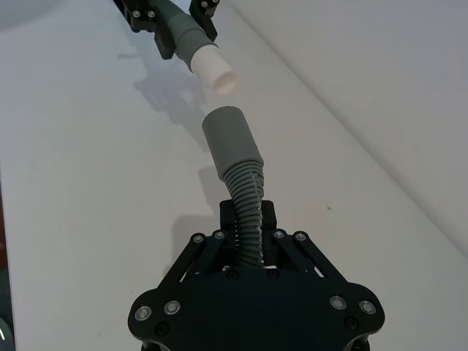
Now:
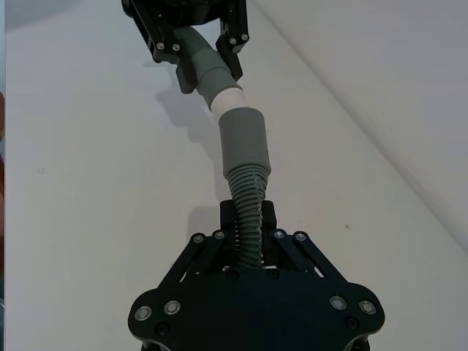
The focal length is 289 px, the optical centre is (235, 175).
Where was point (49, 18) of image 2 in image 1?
[25, 20]
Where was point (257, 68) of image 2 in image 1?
[234, 66]
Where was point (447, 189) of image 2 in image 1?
[413, 172]
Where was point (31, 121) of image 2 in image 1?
[14, 121]
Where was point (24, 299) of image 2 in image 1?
[21, 288]
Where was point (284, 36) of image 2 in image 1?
[258, 36]
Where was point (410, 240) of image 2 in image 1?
[382, 219]
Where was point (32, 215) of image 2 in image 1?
[23, 210]
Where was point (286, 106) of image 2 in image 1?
[263, 101]
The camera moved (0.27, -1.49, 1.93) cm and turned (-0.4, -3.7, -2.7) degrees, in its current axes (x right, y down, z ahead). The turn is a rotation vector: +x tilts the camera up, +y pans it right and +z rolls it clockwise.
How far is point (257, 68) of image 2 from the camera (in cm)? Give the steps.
Same point in image 1: (234, 66)
Lens distortion: small
Without the rotation = (234, 66) rotated by (0.4, 3.7, 2.7) degrees = (258, 64)
Parallax in y = 64 - 68 = -4 px, too small to triangulate
Depth by eye ≈ 50.2 cm
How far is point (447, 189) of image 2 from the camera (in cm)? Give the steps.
Same point in image 1: (413, 172)
Lens distortion: small
Without the rotation = (413, 172) rotated by (0.4, 3.7, 2.7) degrees = (440, 179)
Parallax in y = 179 - 189 = -10 px
Pixels from centre = 179 - 175 = 4 px
Depth = (focal length × move down - pixels from centre × move ahead) / parallax = (289 × (-1.49) - 4 × 1.93) / (-10) = (-430.61 - 7.72) / (-10) = -438.33 / (-10) = 43.8 cm
